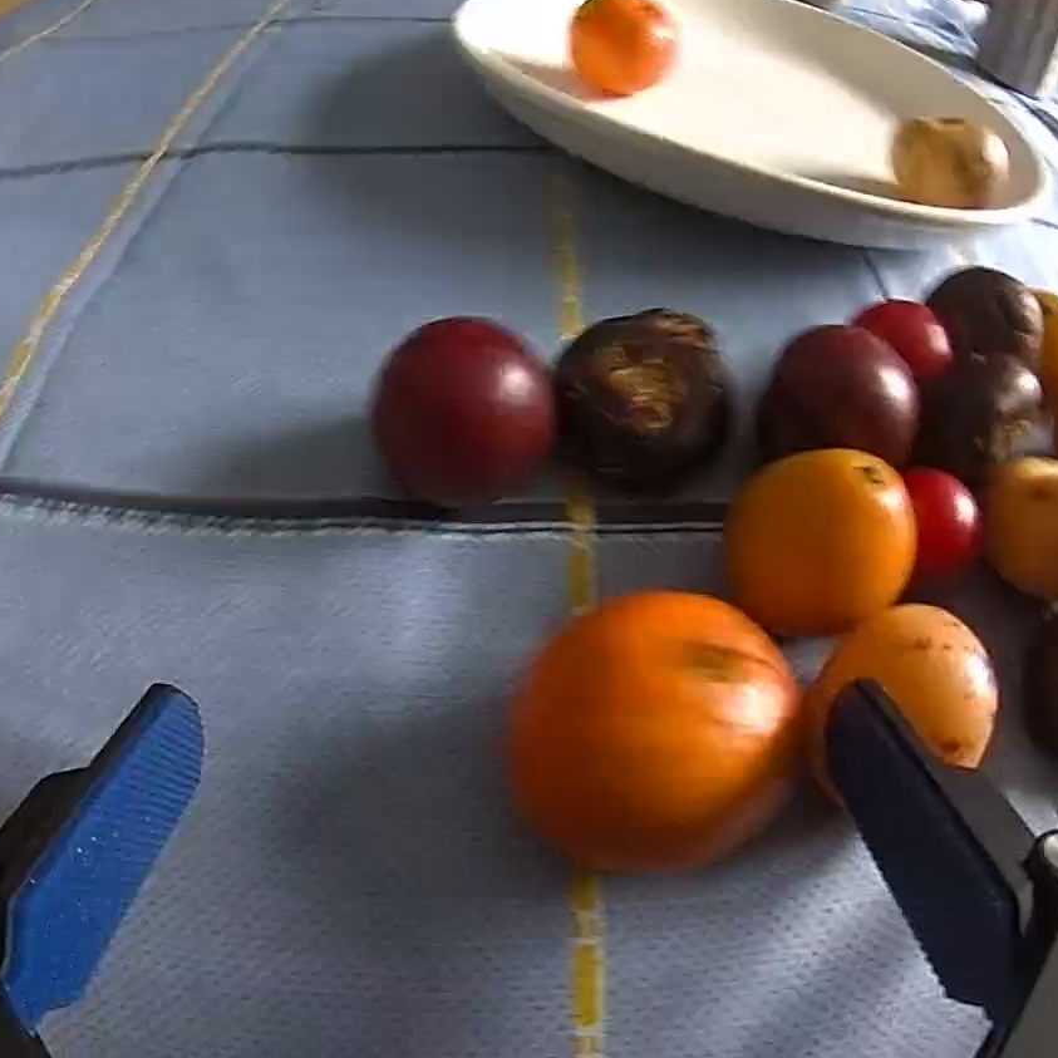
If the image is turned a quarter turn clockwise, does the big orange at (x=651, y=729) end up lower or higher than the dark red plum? lower
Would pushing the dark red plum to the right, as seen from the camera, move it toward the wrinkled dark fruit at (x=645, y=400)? yes
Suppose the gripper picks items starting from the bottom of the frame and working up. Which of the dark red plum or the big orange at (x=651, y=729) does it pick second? the dark red plum
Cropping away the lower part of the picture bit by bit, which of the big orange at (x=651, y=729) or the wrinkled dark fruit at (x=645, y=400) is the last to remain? the wrinkled dark fruit
